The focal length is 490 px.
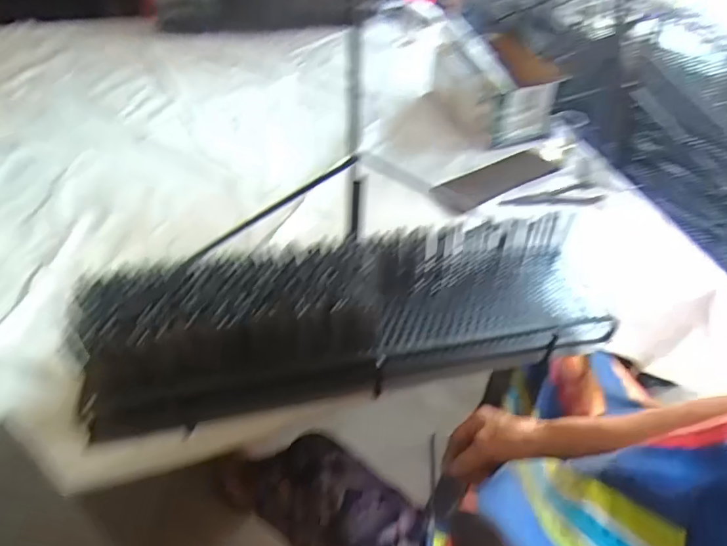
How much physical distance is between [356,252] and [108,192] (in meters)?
0.55

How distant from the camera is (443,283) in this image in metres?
0.62

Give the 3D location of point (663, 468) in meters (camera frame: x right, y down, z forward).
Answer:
(0.166, 0.108, 0.271)

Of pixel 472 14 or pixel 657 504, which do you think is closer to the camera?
pixel 657 504

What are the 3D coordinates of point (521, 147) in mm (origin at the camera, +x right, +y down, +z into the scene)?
(327, -259, 1018)

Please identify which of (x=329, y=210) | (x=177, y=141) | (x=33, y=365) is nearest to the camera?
(x=33, y=365)

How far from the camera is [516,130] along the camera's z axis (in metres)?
0.99

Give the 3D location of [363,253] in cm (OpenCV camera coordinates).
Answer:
(0.0, -2.2, 56.2)

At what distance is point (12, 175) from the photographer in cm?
92.3

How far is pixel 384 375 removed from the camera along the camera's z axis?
1.864ft

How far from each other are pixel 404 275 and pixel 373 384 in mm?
147

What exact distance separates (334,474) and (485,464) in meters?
0.18

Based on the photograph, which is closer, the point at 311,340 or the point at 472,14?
the point at 311,340

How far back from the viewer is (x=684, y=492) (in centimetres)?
23.6

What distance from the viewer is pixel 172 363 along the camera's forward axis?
0.49 metres

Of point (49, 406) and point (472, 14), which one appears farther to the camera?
point (472, 14)

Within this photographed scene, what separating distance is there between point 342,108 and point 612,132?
0.60 meters

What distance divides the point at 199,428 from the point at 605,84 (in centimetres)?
93.8

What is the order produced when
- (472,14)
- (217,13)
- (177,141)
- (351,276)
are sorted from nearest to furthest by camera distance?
(351,276) < (177,141) < (217,13) < (472,14)

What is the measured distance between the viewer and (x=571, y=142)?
971mm

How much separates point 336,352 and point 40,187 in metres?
0.73

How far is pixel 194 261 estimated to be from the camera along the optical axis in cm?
55.3

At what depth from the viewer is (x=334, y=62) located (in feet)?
4.15
